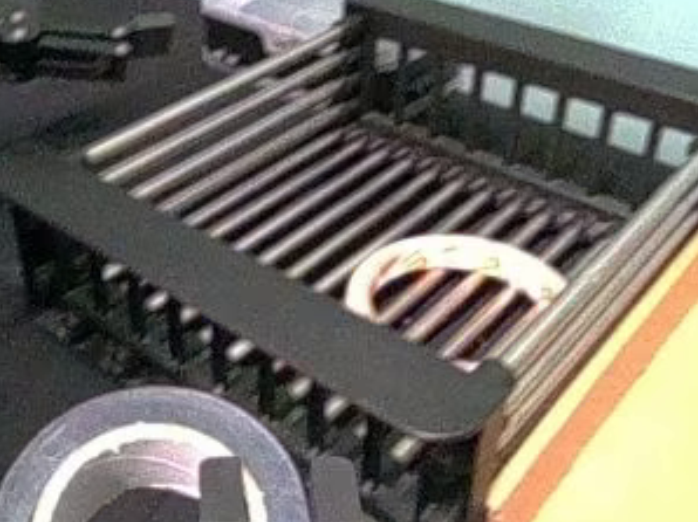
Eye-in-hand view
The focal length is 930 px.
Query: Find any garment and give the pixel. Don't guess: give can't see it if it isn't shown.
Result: can't see it
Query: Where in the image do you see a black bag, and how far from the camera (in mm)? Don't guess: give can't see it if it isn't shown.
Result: can't see it
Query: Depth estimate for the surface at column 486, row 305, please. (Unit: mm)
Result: 404 mm
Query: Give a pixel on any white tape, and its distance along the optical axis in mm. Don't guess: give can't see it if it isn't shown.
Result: column 453, row 275, 427 mm
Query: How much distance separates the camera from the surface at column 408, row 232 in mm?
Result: 454 mm
